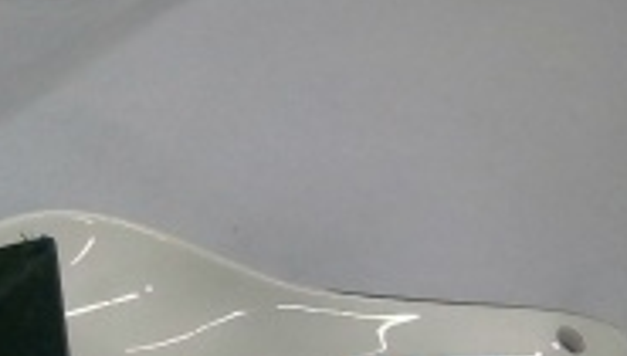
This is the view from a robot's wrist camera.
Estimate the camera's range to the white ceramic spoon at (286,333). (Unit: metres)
Somewhere near 0.136 metres.
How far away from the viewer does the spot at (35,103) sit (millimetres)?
189 millimetres.
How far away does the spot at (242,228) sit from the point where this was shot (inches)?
Around 6.5 inches.
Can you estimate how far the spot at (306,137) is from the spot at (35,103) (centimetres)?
roughly 6.8 centimetres
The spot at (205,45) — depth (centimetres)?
21.0 centimetres from the camera.
